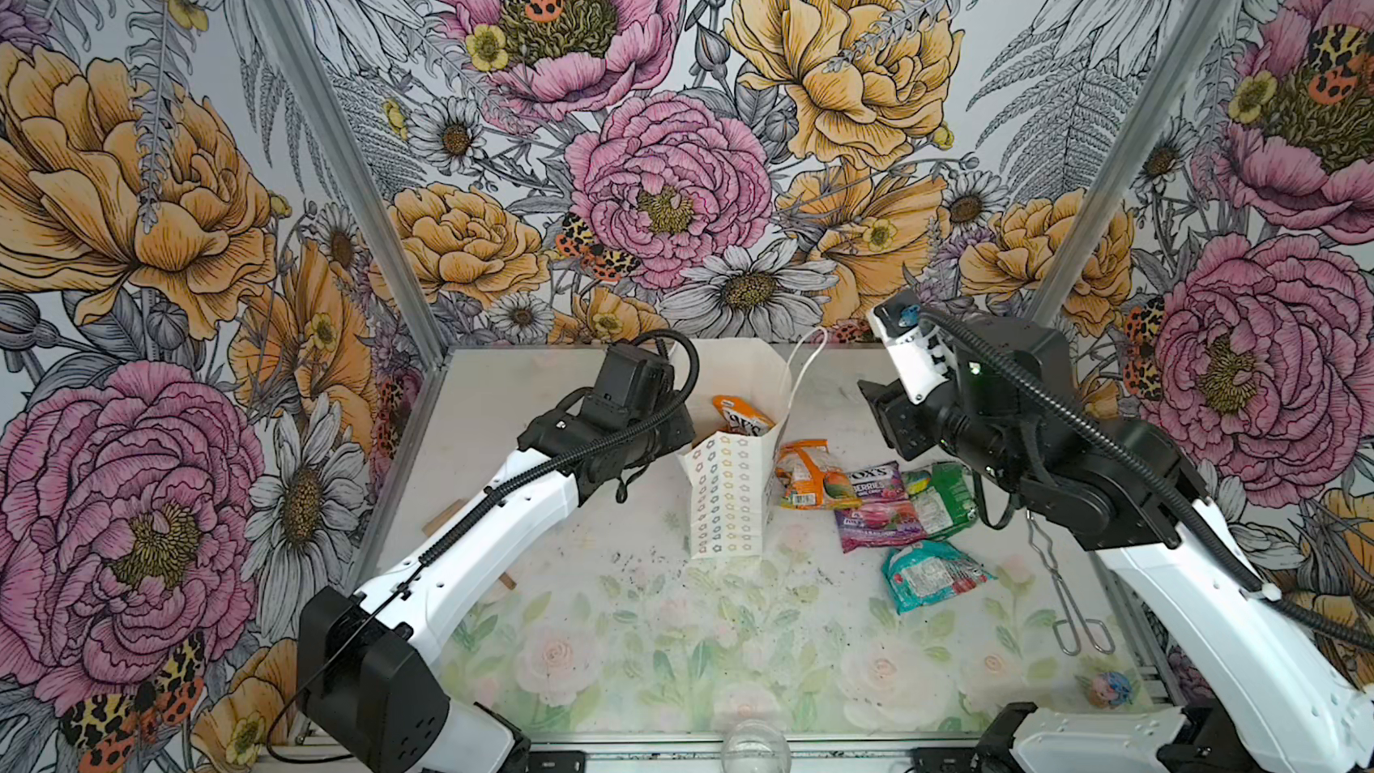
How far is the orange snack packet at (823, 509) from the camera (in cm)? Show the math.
Real size: about 12.1 cm
Edge pixels: (786, 512), (860, 506)
Size in the image = sqrt((860 - 786)^2 + (512 - 506)^2) = 74 px
Focal length: about 620 px
Distance from the camera = focal length * real size / size in the image = 620 * 12.1 / 74 = 101.4 cm
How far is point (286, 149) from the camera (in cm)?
83.7
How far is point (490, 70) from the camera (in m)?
0.873
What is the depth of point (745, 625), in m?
0.885
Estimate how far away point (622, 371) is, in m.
0.596
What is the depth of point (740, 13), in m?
0.824
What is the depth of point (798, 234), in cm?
107.8
